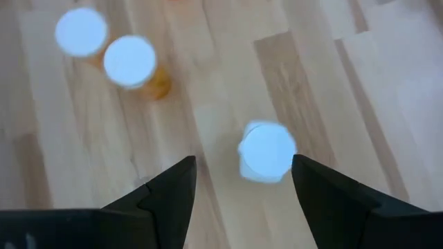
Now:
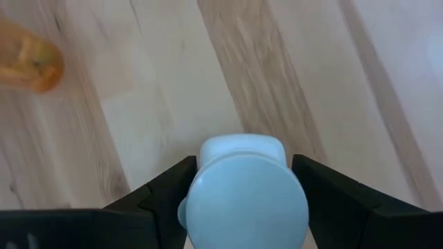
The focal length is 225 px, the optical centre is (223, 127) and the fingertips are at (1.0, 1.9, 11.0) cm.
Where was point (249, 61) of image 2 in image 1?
[286, 91]
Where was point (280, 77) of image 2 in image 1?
[305, 102]
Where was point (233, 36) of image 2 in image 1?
[277, 74]
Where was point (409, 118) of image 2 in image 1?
[383, 129]
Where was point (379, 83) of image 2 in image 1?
[364, 106]
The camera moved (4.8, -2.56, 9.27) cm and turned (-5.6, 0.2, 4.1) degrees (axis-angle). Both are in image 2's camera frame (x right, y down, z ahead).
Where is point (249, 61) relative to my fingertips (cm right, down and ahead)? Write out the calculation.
In image 1: (286, 91)
Lens distortion: small
Without the rotation = (286, 91) rotated by (5.6, -0.2, -4.1) degrees = (283, 64)
Shift in x = 283 - 249 = 34 px
Pixels from centre = 283 - 223 = 60 px
Depth = (focal length * move right - pixels from centre * move ahead) / shift = (225 * 4.8 - 60 * 9.27) / 34 = (1080 - 556.2) / 34 = 523.8 / 34 = 15.4 cm
Right of the camera = (x - centre x) * depth / focal length = (249 - 223) * 15.4 / 225 = 1.8 cm
Down from the camera = (y - centre y) * depth / focal length = (61 - 127) * 15.4 / 225 = -4.5 cm
From the fingertips = (right, down, depth) - fingertips = (1.8, -4.5, 15.4) - (1.0, 1.9, 11.0) = (0.8, -6.4, 4.4) cm
Between the fingers? no
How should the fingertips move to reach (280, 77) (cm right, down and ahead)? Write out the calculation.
In image 1: (305, 102)
Lens distortion: small
Without the rotation = (305, 102) rotated by (5.6, -0.2, -4.1) degrees = (303, 74)
Shift in x = 303 - 280 = 23 px
Pixels from centre = 303 - 223 = 80 px
Depth = (focal length * move right - pixels from centre * move ahead) / shift = (225 * 4.8 - 80 * 9.27) / 23 = (1080 - 741.6) / 23 = 338.4 / 23 = 14.7 cm
Right of the camera = (x - centre x) * depth / focal length = (280 - 223) * 14.7 / 225 = 3.7 cm
Down from the camera = (y - centre y) * depth / focal length = (77 - 127) * 14.7 / 225 = -3.3 cm
From the fingertips = (right, down, depth) - fingertips = (3.7, -3.3, 14.7) - (1.0, 1.9, 11.0) = (2.7, -5.2, 3.7) cm
Between the fingers? no
